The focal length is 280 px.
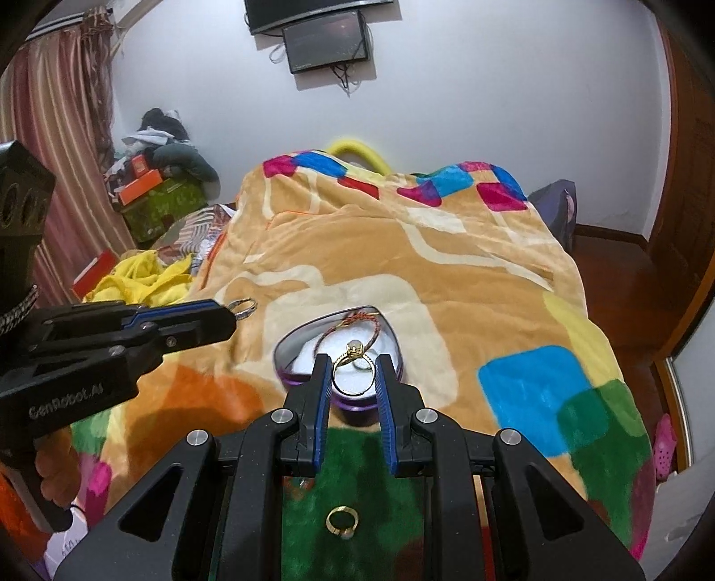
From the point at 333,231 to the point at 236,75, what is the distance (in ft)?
4.895

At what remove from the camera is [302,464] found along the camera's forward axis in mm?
64

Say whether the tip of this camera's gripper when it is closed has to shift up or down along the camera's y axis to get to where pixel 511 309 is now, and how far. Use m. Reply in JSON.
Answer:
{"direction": "up", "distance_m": 0.023}

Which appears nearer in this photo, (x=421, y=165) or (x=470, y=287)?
(x=470, y=287)

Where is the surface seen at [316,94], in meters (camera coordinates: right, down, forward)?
(-0.164, -1.027, 1.137)

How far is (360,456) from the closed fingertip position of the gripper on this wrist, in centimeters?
7.8

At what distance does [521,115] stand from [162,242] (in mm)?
1828

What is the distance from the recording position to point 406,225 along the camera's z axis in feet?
1.177

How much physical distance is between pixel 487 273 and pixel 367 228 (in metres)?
0.160

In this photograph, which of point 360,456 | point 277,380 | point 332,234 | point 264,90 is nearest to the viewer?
point 360,456

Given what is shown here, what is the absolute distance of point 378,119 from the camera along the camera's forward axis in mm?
1182

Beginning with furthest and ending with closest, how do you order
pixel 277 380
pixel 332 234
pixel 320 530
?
pixel 332 234 → pixel 277 380 → pixel 320 530

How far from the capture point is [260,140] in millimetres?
1360

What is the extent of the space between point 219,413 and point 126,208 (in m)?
1.766

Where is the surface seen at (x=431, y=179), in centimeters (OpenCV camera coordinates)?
(22.2, -31.1, 67.3)

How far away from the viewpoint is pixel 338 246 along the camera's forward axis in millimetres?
337

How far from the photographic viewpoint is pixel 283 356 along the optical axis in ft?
0.691

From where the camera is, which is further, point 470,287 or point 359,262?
point 359,262

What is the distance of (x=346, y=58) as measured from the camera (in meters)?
0.920

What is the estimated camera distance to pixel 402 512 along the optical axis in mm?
125

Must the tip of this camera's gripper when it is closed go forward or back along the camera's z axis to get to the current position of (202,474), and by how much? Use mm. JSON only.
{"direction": "back", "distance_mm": 77}

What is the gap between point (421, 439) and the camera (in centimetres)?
7.1

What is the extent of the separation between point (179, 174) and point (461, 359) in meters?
1.793

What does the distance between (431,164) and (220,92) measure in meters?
1.291

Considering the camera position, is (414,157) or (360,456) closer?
(360,456)

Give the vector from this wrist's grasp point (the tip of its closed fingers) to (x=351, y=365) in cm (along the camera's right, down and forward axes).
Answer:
(0.2, 1.7, 7.9)

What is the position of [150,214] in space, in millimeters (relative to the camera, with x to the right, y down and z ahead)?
(-1171, -482, 1281)
